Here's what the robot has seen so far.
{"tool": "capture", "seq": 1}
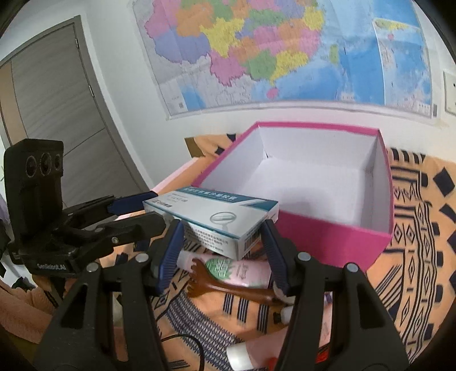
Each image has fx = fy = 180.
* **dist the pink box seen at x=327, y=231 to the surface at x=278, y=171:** 25.6 centimeters
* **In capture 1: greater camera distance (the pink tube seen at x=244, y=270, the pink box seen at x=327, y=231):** The pink tube
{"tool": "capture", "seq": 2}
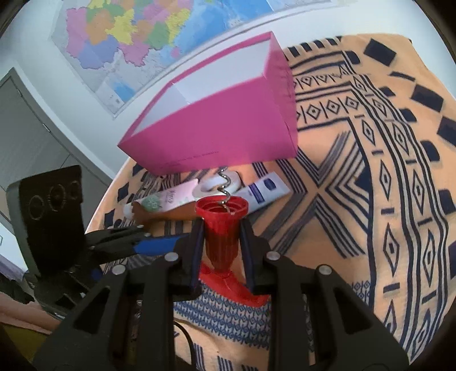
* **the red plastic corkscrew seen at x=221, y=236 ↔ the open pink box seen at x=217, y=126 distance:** 12.3 centimeters
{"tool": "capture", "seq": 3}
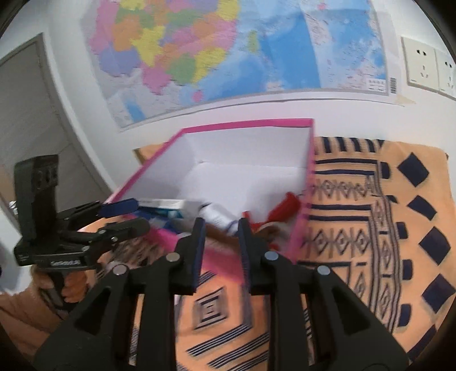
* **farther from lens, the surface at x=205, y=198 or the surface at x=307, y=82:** The surface at x=205, y=198
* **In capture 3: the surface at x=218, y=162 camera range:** 42.0 centimeters
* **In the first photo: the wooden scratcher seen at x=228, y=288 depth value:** 20.6 centimeters
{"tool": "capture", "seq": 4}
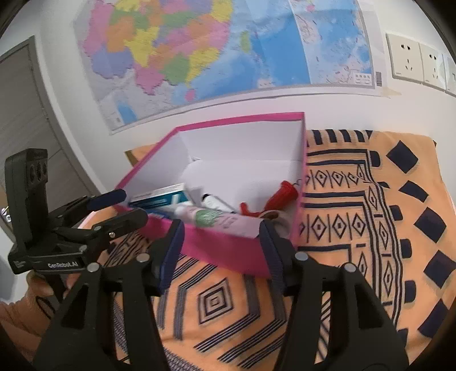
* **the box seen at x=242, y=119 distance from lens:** 31.7 centimeters
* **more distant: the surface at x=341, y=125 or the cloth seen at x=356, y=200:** The surface at x=341, y=125
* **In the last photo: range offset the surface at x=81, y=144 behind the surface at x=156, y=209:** 69.1 centimeters
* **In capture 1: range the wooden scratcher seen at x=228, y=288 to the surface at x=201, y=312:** 5.7 centimeters
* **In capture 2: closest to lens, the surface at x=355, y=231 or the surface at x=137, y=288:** The surface at x=137, y=288
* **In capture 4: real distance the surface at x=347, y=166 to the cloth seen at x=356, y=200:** 8.0 centimeters
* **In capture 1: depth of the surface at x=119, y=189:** 129.7 centimeters
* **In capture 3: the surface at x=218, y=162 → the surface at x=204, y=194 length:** 9.8 centimeters
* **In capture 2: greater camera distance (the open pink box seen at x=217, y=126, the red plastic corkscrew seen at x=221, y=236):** The open pink box
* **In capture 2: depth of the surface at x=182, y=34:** 32.0 centimeters
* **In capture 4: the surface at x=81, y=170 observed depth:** 108.8 centimeters
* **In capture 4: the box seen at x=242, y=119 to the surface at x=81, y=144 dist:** 124.3 centimeters
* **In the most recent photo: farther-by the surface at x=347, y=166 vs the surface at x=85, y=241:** 17.1 centimeters
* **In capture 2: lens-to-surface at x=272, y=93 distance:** 13.2 centimeters
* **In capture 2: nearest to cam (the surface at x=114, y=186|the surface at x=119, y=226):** The surface at x=119, y=226
